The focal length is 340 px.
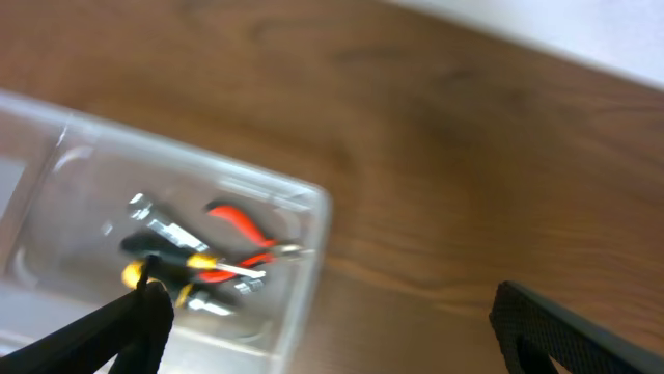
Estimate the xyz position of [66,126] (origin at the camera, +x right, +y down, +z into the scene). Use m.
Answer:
(-0.294, -0.066, 0.374)

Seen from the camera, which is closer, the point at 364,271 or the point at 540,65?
the point at 364,271

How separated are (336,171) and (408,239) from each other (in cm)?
11.2

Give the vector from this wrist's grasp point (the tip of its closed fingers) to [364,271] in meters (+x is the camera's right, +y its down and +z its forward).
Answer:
(0.040, 0.060, 0.278)

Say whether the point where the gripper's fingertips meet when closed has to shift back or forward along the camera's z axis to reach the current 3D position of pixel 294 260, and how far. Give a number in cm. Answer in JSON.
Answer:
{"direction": "forward", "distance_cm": 27.5}

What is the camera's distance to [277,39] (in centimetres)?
41.0

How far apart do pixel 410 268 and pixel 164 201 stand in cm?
28.2

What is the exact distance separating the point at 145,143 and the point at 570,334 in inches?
16.07

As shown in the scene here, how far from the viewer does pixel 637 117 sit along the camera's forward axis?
42.7cm

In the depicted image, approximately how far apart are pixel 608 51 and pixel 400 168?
314 millimetres

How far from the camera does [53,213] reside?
1.173 ft

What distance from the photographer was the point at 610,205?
406 millimetres

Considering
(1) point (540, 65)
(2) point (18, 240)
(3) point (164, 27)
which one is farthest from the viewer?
(1) point (540, 65)

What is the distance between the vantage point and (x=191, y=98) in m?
0.390

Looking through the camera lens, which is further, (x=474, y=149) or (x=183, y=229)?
(x=474, y=149)

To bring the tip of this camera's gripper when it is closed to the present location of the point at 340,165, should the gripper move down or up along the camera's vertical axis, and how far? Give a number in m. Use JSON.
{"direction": "up", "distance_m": 0.058}

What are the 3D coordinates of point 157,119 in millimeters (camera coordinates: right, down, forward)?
(-196, -75, 383)

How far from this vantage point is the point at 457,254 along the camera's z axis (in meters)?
0.383

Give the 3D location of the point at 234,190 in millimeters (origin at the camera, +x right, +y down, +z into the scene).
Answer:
(-105, 6, 376)

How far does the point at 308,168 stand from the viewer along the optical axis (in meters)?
0.387

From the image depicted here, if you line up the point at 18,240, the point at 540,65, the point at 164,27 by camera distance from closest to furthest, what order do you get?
the point at 18,240, the point at 164,27, the point at 540,65

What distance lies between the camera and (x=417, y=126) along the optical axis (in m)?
0.405

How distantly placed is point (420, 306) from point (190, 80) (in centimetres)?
36.9

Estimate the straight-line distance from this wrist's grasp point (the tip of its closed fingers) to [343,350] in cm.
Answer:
29.9

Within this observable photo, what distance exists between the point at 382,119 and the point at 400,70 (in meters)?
0.070

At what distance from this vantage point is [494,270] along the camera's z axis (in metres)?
0.383

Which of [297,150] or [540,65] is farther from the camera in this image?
[540,65]
